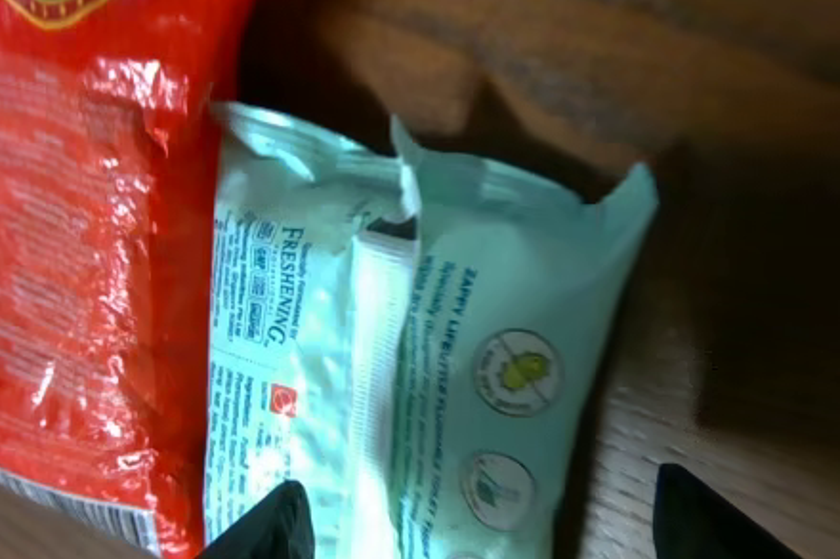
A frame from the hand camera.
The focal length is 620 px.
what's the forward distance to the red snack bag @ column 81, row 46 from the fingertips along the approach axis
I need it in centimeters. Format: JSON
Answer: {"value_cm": 3.7}
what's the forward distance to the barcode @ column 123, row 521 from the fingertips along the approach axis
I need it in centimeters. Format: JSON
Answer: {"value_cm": 2.9}
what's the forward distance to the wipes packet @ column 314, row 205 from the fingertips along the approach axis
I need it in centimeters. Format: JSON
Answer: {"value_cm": 3.1}
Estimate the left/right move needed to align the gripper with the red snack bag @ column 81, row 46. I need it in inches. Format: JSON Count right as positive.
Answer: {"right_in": -2.5}
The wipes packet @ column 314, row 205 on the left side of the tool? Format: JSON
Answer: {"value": true}
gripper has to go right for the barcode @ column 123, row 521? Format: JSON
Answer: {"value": false}
